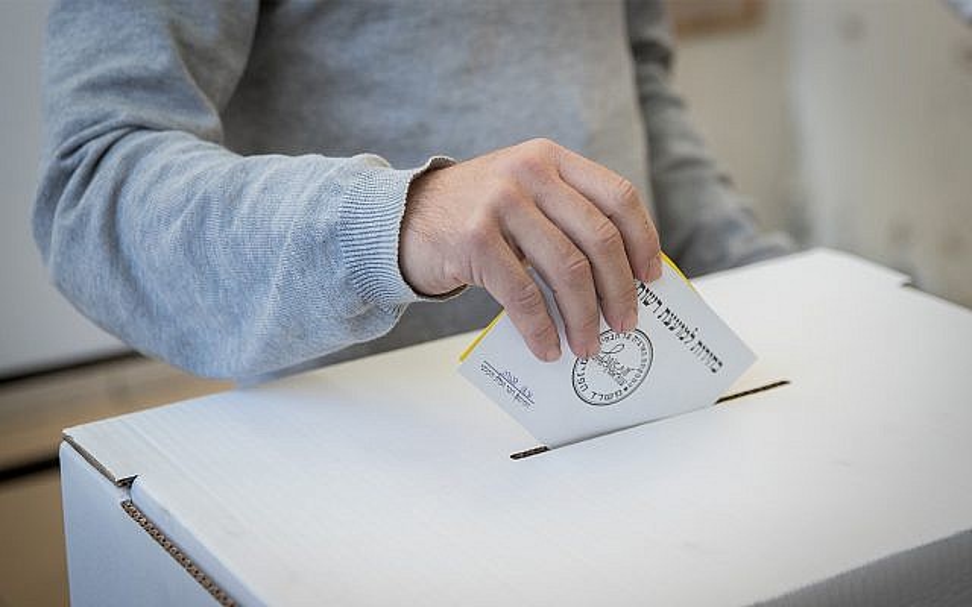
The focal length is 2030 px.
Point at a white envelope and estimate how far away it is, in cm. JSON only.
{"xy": [617, 374], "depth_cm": 120.0}
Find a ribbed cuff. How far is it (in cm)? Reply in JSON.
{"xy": [380, 232], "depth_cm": 114.3}
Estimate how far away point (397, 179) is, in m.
1.16
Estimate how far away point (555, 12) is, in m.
1.55
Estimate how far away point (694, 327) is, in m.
1.21
